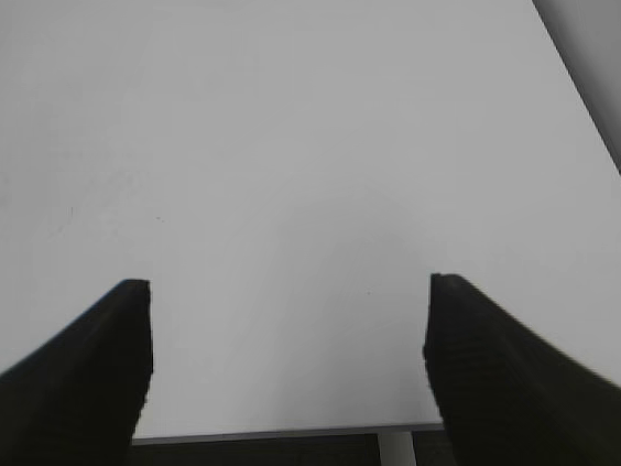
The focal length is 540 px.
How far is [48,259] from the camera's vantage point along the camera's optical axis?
0.384 meters

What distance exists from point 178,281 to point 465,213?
211 mm

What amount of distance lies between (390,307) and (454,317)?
0.856 feet

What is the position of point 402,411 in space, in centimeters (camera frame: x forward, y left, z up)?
(32.8, -5.4, -10.5)

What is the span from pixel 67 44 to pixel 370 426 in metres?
0.446

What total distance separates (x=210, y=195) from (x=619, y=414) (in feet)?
1.190

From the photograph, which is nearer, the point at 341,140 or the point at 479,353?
the point at 479,353

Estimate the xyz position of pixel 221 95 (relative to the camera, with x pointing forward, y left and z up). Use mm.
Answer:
(468, 78, 121)

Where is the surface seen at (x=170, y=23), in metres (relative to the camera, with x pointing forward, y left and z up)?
(0.527, 0.140, 0.209)

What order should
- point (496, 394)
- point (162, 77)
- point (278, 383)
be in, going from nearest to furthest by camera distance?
1. point (496, 394)
2. point (278, 383)
3. point (162, 77)

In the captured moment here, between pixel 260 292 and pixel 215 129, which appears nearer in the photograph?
pixel 260 292

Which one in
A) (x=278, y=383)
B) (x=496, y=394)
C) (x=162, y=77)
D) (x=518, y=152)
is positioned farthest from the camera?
(x=162, y=77)

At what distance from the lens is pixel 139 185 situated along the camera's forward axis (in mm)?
418

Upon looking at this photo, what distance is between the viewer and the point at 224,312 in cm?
36.1

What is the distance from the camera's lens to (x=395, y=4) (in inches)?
20.91

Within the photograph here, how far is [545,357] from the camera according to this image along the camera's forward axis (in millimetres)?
86

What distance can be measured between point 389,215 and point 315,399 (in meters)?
0.142

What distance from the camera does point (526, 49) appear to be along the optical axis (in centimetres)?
49.2

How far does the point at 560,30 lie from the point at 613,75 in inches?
4.02

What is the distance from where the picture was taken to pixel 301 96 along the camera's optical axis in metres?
0.466

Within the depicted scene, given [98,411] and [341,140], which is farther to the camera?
[341,140]

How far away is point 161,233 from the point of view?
1.292 feet

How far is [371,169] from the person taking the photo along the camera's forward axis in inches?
16.60
